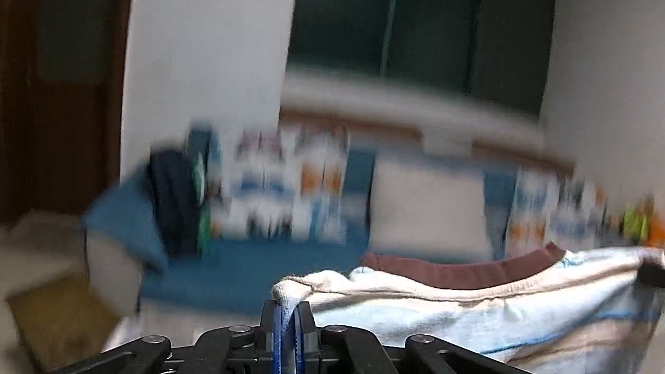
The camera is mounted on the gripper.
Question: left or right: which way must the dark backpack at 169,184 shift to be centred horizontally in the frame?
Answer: right

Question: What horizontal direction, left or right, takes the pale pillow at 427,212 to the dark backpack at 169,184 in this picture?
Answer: left

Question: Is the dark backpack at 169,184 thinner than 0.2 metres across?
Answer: yes

